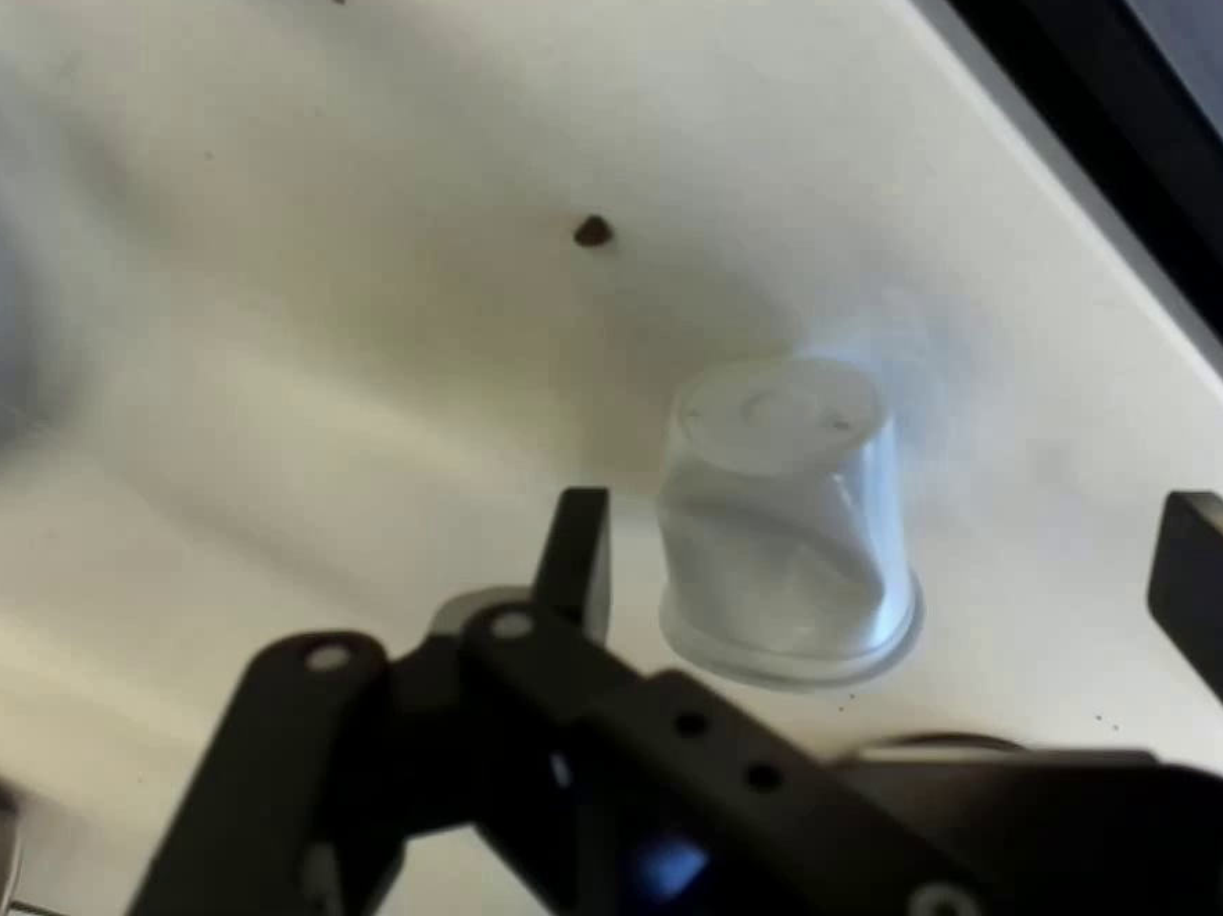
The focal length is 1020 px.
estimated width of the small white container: 1.6 inches
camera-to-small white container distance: 6.8 inches
